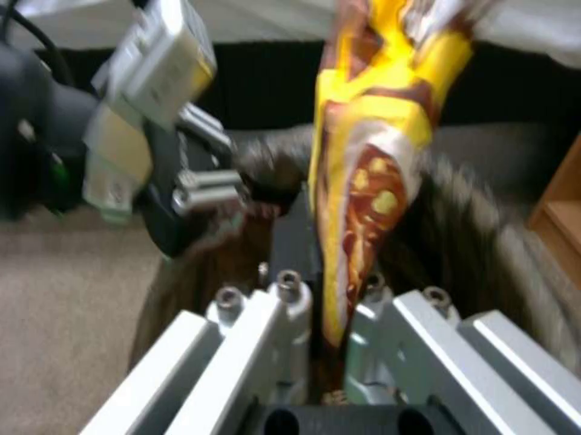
**Camera-to-pixel (65, 329) range?**
0.551 metres.

**What's the as-the-crow-flies distance from pixel (16, 324) to pixel (31, 345)?**
0.057 metres.

**Along the viewing direction, how far away is pixel (98, 51)?**
0.452 metres.

**How far does pixel (529, 236) lie from the point of view of this shot?**
0.662 metres.

**Of pixel (108, 231) and pixel (239, 101), which sits deeper in the scene?**
Pixel (108, 231).

